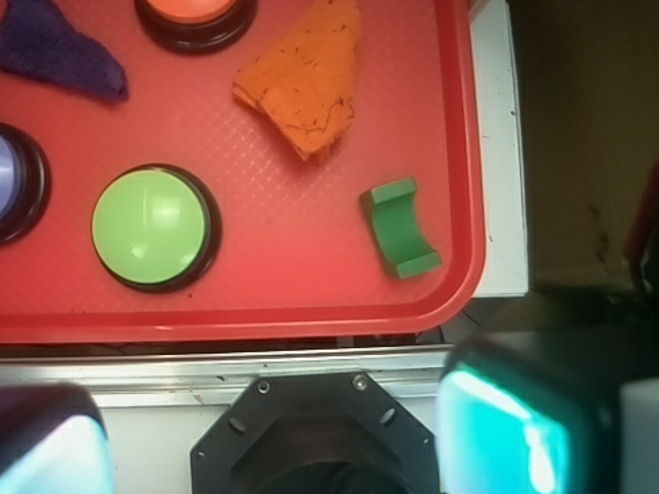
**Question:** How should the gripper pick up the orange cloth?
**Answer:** Pinch a fold and lift.

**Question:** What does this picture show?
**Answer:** A red tray holds several round push buttons, two pieces of cloth and a curved block, with a black mount and gripper parts below it.

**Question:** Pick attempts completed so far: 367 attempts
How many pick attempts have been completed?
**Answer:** 367 pick attempts have been completed so far.

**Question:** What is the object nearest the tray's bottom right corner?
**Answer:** A green curved block.

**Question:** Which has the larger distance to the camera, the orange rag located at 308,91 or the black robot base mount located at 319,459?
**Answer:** the orange rag

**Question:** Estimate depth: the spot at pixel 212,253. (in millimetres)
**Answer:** about 285 millimetres

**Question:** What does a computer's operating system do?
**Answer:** It manages the computer's hardware and lets other programs run on it.

